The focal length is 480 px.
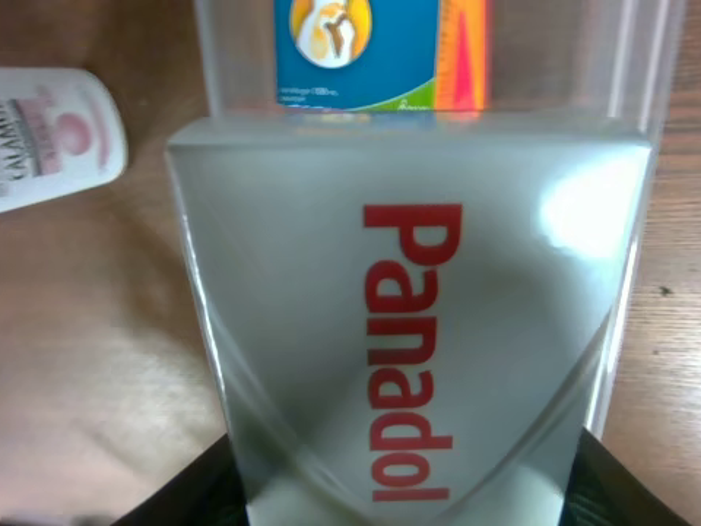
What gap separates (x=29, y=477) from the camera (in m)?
0.455

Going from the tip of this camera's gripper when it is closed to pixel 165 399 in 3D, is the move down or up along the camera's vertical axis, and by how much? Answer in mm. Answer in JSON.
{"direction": "down", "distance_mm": 67}

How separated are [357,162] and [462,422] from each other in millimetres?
38

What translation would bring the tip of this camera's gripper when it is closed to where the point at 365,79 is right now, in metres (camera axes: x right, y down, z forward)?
(-0.002, -0.093, 0.057)

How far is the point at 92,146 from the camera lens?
0.874 ft

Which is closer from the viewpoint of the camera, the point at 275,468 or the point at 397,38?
the point at 275,468

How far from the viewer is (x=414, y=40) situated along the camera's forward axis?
0.143 m

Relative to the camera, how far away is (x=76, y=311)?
35.8 cm

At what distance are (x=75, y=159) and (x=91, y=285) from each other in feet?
0.385

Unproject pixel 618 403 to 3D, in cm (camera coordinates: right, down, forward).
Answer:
(15.0, 7.9, 25.4)

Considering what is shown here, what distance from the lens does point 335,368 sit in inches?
2.47

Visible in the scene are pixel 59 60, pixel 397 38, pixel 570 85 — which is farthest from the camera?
pixel 59 60

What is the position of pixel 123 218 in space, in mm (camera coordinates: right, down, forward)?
(-145, -29, 314)

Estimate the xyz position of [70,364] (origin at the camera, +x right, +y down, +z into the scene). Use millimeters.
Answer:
(-215, 78, 381)

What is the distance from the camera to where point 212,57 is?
257 millimetres

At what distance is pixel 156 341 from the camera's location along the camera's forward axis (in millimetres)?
344

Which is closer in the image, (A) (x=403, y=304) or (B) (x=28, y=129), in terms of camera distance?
(A) (x=403, y=304)

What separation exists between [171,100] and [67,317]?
192 millimetres

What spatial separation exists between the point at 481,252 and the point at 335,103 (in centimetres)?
11.6

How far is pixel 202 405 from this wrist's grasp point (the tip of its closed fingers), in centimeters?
29.1

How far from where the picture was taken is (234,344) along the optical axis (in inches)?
2.47

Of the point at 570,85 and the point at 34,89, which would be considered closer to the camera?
the point at 570,85

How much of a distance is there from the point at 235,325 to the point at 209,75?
235 millimetres

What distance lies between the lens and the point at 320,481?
71 mm

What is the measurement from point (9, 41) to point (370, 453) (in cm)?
34.2

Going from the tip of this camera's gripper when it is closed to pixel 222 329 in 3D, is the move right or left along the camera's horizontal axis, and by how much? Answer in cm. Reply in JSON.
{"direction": "left", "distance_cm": 2.3}

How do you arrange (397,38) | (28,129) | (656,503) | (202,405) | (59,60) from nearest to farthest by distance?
(656,503) → (397,38) → (28,129) → (59,60) → (202,405)
